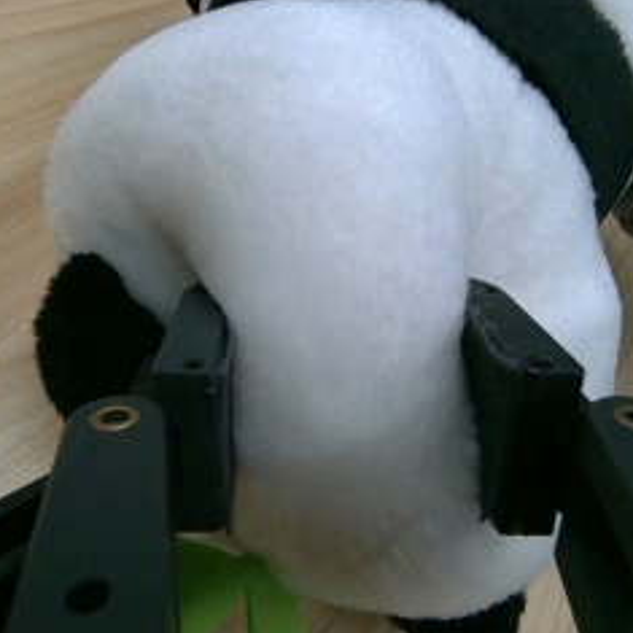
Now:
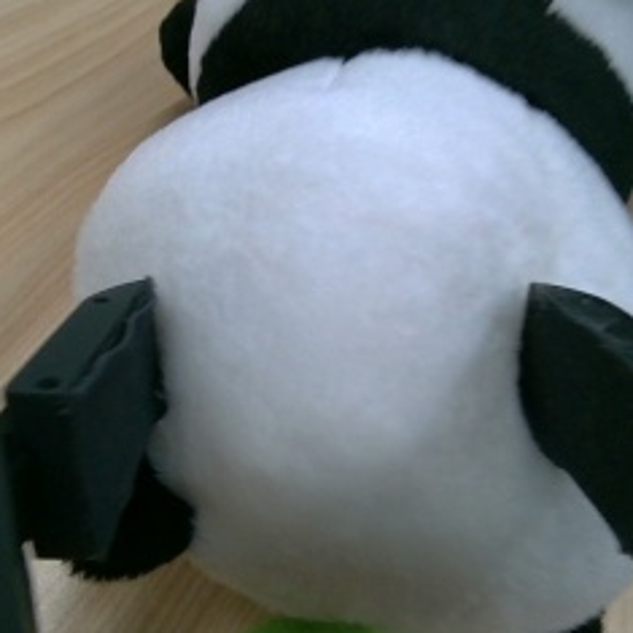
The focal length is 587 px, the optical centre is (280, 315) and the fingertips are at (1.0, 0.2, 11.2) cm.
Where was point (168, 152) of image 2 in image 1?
[150, 48]
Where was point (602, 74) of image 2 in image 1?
[613, 60]
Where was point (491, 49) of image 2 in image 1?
[500, 11]
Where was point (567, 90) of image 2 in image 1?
[570, 69]
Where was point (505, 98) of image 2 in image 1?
[500, 65]
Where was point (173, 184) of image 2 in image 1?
[146, 76]
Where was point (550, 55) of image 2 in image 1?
[563, 28]
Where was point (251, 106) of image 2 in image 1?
[239, 9]
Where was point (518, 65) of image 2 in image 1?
[525, 32]
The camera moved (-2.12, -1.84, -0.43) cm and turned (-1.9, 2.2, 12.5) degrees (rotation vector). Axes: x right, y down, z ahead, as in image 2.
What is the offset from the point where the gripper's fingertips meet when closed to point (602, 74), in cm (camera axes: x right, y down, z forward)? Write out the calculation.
In image 1: (613, 60)
Lens distortion: small
With the camera's turn undone = (613, 60) rotated by (1.9, -2.2, -12.5) degrees = (525, -22)
Parallax in y = -22 − 74 = -96 px
Pixels from centre = -22 − 315 = -337 px
Depth = (focal length × move down − pixels from centre × move ahead) ÷ parallax = (587 × (-1.84) − (-337) × (-0.43)) ÷ (-96) = (-1080.08 − 144.91) ÷ (-96) = -1224.99 ÷ (-96) = 12.8 cm
Right of the camera = (x − centre x) × depth ÷ focal length = (602 − 280) × 12.8 ÷ 587 = 7.0 cm
Down from the camera = (y − centre y) × depth ÷ focal length = (74 − 315) × 12.8 ÷ 587 = -5.3 cm
From the fingertips = (right, down, depth) − fingertips = (7.0, -5.3, 12.8) − (1.0, 0.2, 11.2) = (6.0, -5.5, 1.6) cm
If I closed now, would that point be between the fingertips? no
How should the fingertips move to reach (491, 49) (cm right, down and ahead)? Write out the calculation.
In image 1: (500, 11)
Lens distortion: small
With the camera's turn undone = (500, 11) rotated by (1.9, -2.2, -12.5) degrees = (406, -49)
Parallax in y = -49 − 49 = -98 px
Pixels from centre = -49 − 315 = -364 px
Depth = (focal length × move down − pixels from centre × move ahead) ÷ parallax = (587 × (-1.84) − (-364) × (-0.43)) ÷ (-98) = (-1080.08 − 156.52) ÷ (-98) = -1236.6 ÷ (-98) = 12.6 cm
Right of the camera = (x − centre x) × depth ÷ focal length = (491 − 280) × 12.6 ÷ 587 = 4.5 cm
Down from the camera = (y − centre y) × depth ÷ focal length = (49 − 315) × 12.6 ÷ 587 = -5.7 cm
From the fingertips = (right, down, depth) − fingertips = (4.5, -5.7, 12.6) − (1.0, 0.2, 11.2) = (3.5, -5.9, 1.4) cm
If I closed now, would that point be between the fingertips? no
